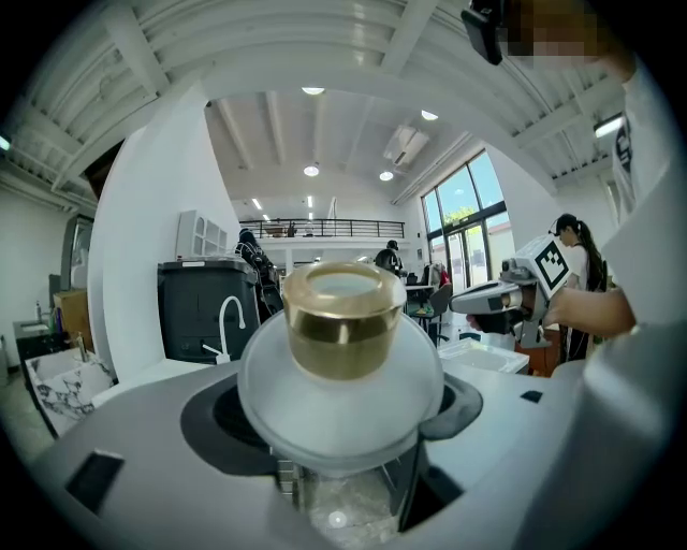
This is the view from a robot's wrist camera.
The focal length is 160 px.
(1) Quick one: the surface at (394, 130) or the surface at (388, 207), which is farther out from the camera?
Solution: The surface at (388, 207) is the more distant one.
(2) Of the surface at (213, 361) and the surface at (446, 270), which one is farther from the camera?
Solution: I think the surface at (446, 270).
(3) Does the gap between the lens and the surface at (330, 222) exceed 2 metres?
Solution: Yes
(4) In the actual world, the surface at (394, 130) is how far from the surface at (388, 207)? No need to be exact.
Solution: About 2.9 metres, straight-line.
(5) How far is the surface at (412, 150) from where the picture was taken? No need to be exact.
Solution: It's about 4.0 metres away.
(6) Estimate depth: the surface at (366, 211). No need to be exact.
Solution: Around 5.9 metres.
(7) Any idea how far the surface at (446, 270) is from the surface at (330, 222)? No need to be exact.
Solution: Roughly 4.3 metres in a straight line.
